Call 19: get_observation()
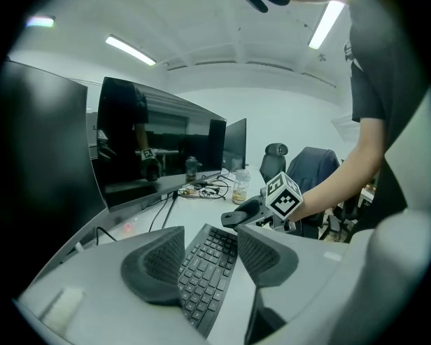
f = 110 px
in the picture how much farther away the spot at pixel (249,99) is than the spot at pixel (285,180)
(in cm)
213 centimeters

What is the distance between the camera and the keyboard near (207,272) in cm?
19 centimeters

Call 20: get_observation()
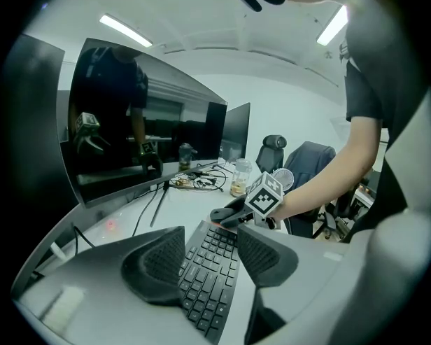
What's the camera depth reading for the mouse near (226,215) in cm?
32 centimeters

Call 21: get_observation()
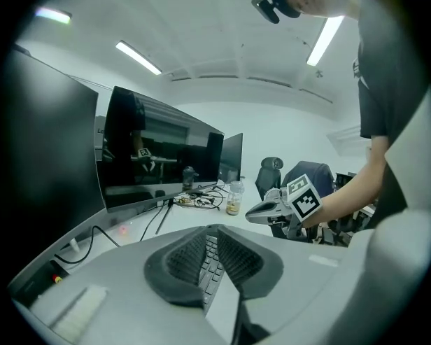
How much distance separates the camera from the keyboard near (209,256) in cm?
25 centimeters

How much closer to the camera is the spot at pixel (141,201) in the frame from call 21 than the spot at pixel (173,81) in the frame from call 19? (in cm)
232 centimeters

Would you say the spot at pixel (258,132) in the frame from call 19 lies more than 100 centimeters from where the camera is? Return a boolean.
true

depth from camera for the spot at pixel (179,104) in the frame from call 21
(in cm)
292 centimeters

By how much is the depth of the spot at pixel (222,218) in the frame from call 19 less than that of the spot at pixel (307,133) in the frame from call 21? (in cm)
197 centimeters

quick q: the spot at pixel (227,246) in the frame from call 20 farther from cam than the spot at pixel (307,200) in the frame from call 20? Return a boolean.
true

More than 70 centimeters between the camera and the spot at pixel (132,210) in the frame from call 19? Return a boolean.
false

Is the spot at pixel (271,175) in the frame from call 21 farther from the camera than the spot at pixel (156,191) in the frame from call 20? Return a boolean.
true

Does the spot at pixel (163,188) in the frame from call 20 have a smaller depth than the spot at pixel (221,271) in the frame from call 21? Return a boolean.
false

